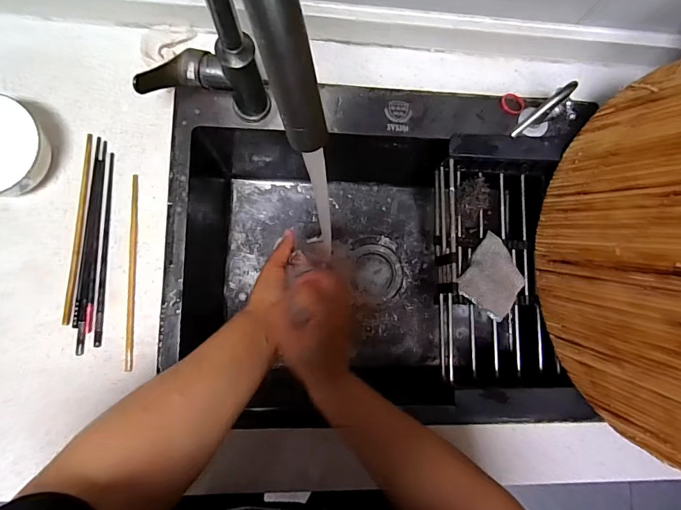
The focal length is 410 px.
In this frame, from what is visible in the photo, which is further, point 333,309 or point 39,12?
point 39,12

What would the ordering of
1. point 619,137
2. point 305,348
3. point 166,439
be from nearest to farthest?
1. point 166,439
2. point 305,348
3. point 619,137

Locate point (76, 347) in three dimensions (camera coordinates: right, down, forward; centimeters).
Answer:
(-31.0, 10.9, 48.1)

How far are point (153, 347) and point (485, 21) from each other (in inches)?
23.55

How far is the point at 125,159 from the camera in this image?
0.52 meters

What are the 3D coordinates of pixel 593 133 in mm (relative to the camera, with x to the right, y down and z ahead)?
(328, -157, 518)

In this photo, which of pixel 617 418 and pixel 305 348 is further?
pixel 617 418

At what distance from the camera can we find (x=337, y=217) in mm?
752

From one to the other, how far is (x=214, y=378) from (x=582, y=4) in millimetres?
615

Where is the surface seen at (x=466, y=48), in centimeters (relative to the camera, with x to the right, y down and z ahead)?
(18.2, -29.9, 58.0)

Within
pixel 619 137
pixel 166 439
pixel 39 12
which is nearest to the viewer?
pixel 166 439

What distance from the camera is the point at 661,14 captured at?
504mm

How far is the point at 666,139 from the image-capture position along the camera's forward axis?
17.07 inches

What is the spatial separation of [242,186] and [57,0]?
347 millimetres

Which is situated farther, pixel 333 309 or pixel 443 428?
pixel 443 428

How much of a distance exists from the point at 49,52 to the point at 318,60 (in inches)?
13.70

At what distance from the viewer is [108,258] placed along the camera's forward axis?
49.6cm

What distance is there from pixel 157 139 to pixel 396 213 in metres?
0.41

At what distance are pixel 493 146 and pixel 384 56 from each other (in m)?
0.20

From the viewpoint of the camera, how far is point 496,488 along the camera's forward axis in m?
0.33

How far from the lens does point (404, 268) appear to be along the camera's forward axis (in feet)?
2.44

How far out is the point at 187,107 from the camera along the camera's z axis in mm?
531

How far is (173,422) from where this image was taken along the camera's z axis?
0.32 m
